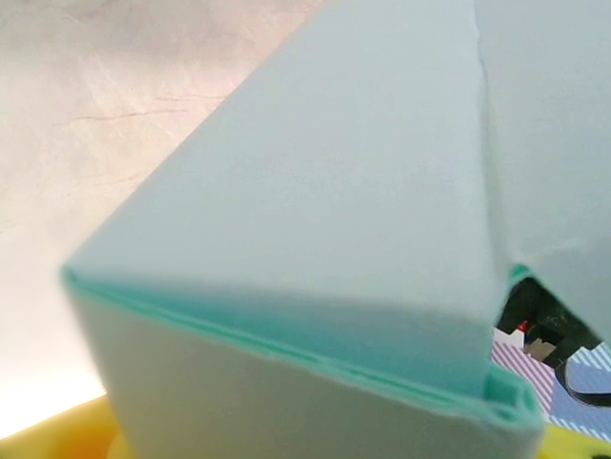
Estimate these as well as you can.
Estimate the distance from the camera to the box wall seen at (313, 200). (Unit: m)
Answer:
0.063
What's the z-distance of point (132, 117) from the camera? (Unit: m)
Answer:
0.245
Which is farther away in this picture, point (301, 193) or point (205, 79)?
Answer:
point (205, 79)
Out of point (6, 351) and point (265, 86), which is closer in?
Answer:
point (265, 86)
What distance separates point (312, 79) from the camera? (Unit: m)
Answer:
0.082
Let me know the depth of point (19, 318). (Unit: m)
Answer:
0.217
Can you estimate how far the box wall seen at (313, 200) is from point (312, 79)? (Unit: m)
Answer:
0.028
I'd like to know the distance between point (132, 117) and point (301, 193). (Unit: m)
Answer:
0.207
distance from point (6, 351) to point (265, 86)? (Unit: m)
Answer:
0.199
